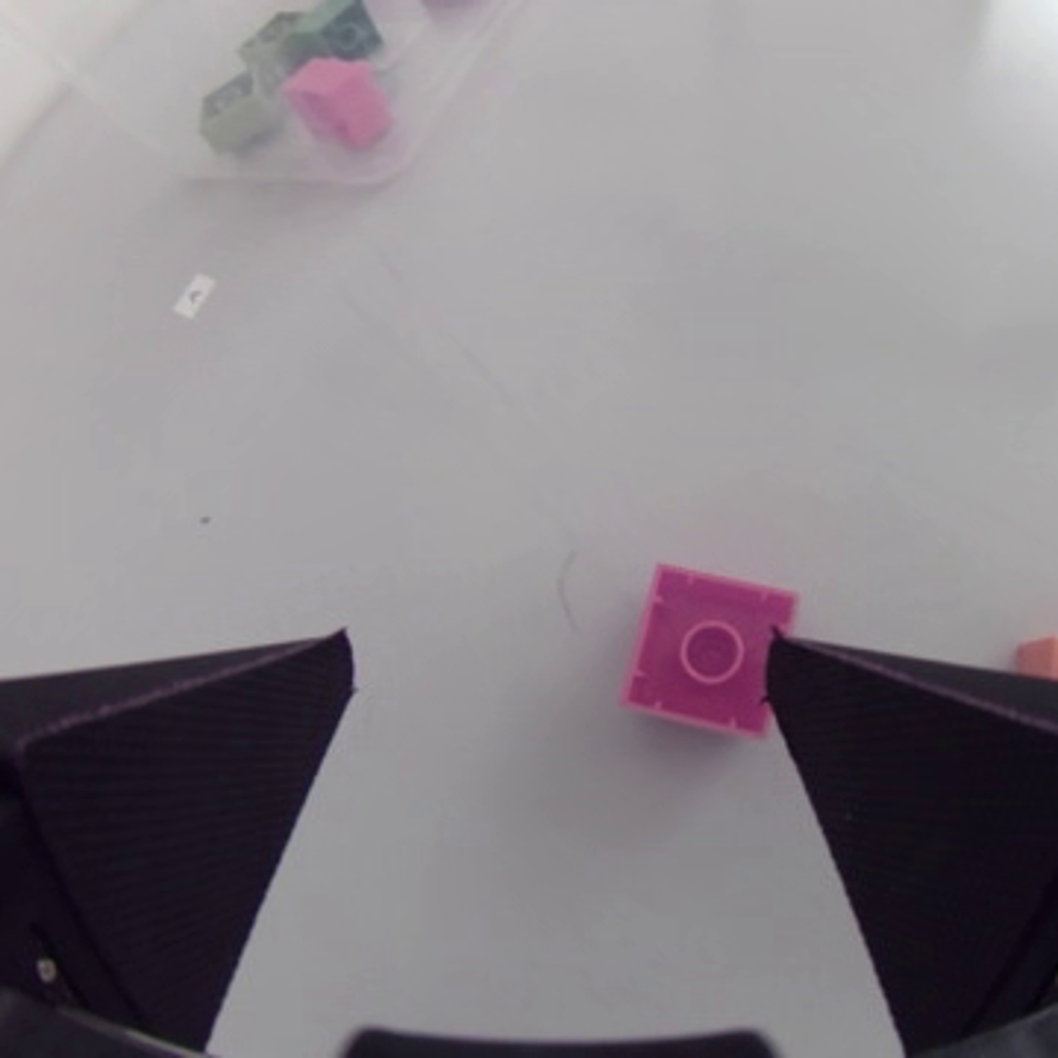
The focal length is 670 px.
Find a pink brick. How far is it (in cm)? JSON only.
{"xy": [712, 615], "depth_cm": 13.6}
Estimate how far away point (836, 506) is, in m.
0.157
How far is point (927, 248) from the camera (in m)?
0.173
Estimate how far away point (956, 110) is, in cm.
18.8
